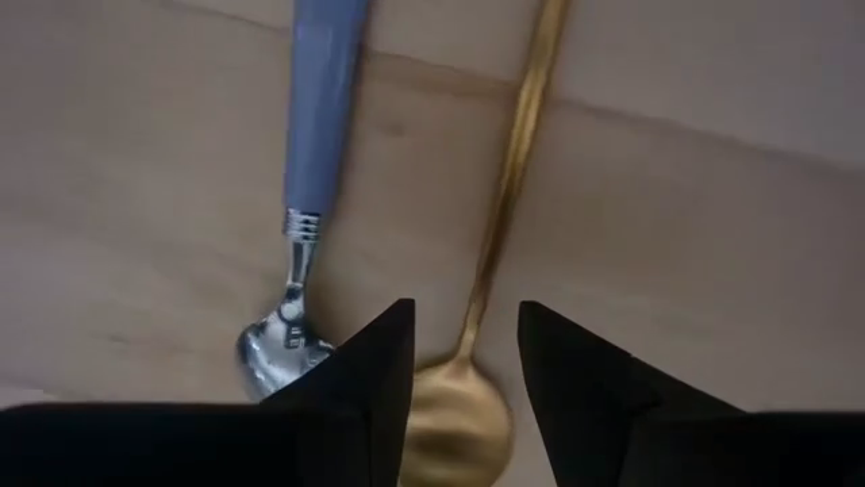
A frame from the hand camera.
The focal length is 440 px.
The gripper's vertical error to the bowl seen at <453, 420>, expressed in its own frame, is 4 cm down.
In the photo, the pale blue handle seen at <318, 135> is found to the left of the gripper.
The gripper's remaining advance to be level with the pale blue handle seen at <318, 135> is 2 cm.
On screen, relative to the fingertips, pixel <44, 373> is lower.
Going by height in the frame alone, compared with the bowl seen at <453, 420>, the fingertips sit higher.
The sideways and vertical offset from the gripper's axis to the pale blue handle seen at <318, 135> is 4 cm left and 4 cm up.
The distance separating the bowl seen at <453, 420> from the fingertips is 4 cm.
